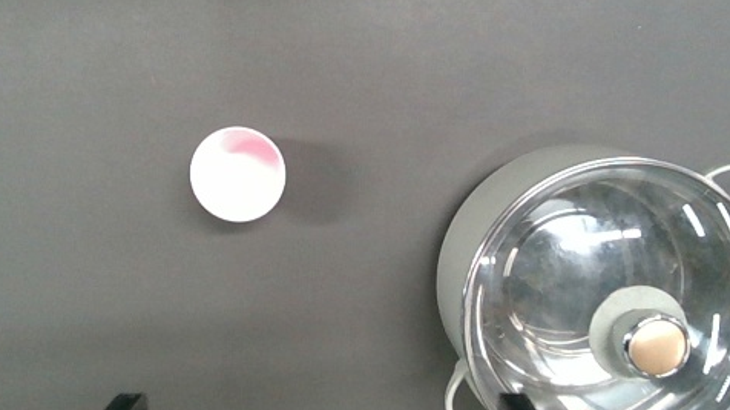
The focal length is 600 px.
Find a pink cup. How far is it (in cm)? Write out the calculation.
Position in the image: (240, 174)
Opposite edges: (189, 175), (286, 175)
Apparent size = 286 − 189 = 97 px
True size ≈ 7.9 cm
Distance = focal length × true size ÷ apparent size = 600 × 7.9 ÷ 97 = 48.9 cm
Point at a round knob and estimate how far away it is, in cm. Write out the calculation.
Position in the image: (657, 343)
Opposite edges: (637, 368), (679, 325)
Apparent size = √((679 − 637)² + (368 − 325)²) = 60 px
True size ≈ 3.9 cm
Distance = focal length × true size ÷ apparent size = 600 × 3.9 ÷ 60 = 39.0 cm
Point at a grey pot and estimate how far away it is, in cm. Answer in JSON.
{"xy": [468, 281], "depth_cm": 44.5}
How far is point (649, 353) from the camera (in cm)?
38.8
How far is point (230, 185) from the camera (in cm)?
49.5
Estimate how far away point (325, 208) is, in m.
0.571
